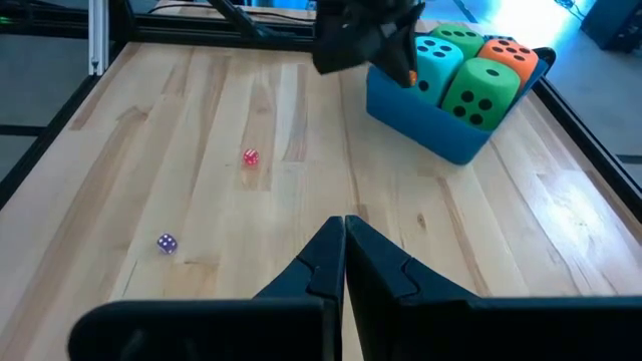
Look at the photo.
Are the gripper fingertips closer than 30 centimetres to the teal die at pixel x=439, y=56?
No.
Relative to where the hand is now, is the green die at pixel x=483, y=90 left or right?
Right.
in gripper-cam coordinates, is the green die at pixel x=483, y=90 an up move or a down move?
Up.
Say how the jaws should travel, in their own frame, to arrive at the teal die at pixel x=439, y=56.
Right by 15.9 centimetres, then up by 5.6 centimetres, then forward by 39.8 centimetres.
